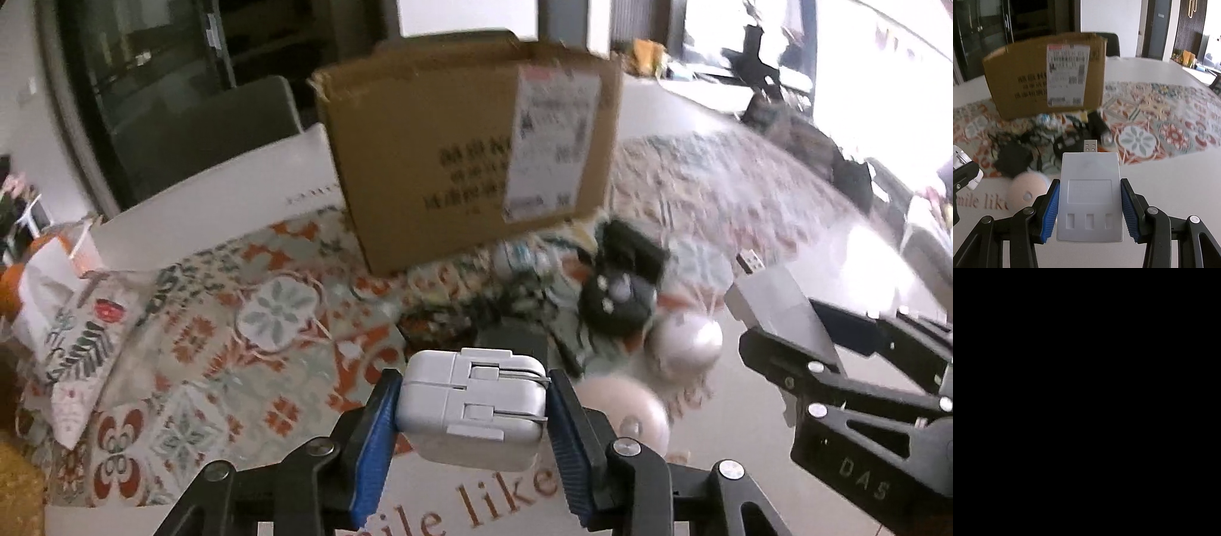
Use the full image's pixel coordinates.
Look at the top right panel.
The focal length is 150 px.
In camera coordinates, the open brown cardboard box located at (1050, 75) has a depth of 25.2 cm.
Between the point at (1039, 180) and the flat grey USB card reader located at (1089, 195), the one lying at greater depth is the point at (1039, 180).
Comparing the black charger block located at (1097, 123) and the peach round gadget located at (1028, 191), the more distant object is the black charger block.
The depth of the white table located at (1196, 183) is 19.4 cm.
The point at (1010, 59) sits 21.1 cm from the camera.
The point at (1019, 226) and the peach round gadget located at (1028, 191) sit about 10.9 cm from each other.
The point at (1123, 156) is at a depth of 23.8 cm.
